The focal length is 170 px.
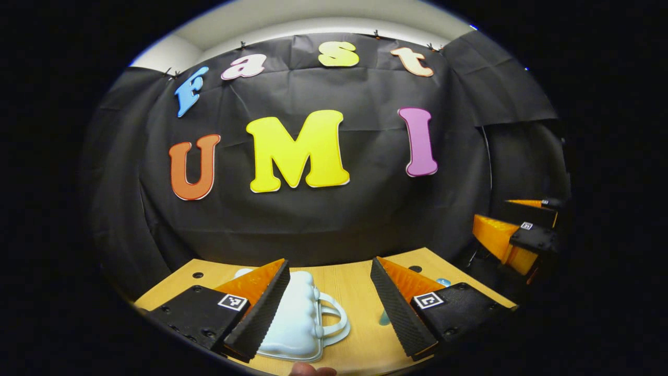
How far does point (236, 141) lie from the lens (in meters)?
0.504

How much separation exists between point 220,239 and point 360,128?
73.4 centimetres

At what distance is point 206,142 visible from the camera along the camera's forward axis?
1.597 feet

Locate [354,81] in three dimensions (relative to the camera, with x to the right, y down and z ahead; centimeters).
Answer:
(8.4, -48.1, 51.6)

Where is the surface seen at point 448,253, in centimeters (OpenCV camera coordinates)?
(58.0, 36.4, 63.0)

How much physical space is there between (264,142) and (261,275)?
527 mm

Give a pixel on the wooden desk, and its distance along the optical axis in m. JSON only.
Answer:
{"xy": [354, 284], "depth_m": 0.455}

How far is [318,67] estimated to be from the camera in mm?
493

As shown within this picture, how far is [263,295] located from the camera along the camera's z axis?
2.61 inches

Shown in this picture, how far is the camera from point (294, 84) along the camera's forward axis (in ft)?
1.630

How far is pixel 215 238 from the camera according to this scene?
52.7 cm

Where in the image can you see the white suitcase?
[294, 313]

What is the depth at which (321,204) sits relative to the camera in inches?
21.85

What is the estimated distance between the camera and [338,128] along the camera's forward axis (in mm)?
532

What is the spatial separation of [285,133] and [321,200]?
28.7 cm

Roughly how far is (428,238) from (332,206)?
0.463 m
